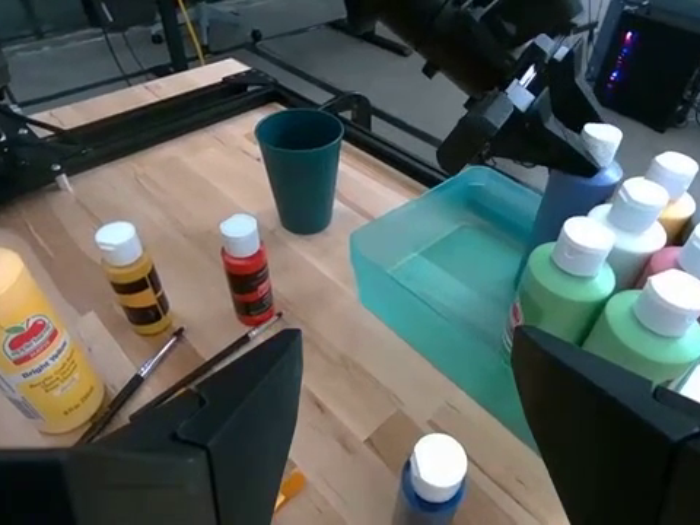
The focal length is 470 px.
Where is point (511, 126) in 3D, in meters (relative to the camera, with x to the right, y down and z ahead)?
(0.108, -0.091, 0.311)

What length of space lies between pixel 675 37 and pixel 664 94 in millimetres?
270

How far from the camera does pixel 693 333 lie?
23.0 cm

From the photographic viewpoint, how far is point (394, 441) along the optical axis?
336 millimetres

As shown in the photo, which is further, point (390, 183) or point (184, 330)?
point (390, 183)

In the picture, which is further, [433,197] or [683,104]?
[683,104]

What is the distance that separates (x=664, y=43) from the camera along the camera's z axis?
89.35 inches

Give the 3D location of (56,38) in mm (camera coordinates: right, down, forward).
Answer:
(-1910, -1457, 3139)

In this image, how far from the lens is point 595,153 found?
1.092 feet

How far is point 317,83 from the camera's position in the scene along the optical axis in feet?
8.73

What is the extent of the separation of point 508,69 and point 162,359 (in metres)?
0.34

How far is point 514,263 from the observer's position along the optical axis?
467 millimetres

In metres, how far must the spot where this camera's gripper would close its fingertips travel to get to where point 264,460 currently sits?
0.04

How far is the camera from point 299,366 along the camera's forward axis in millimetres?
100

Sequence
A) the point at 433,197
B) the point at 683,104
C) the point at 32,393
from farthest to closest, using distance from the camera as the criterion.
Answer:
the point at 683,104, the point at 433,197, the point at 32,393

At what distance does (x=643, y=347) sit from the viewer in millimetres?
229

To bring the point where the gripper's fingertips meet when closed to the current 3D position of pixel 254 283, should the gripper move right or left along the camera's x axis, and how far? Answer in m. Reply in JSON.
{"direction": "left", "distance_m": 0.090}

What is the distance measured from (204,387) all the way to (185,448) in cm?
1.8

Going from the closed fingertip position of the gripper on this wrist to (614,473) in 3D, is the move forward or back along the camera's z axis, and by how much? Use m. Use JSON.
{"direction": "back", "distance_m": 0.041}

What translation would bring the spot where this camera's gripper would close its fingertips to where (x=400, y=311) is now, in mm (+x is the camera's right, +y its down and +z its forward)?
(25, 20, 268)

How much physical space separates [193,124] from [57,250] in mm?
255

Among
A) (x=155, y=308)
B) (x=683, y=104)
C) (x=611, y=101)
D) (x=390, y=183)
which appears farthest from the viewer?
(x=611, y=101)

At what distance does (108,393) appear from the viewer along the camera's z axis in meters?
0.36

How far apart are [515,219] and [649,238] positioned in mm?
193

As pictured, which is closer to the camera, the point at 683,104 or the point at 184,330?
the point at 184,330

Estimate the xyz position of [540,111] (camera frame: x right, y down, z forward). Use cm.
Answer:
(12.5, -9.9, 30.3)

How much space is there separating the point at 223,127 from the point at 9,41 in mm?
3262
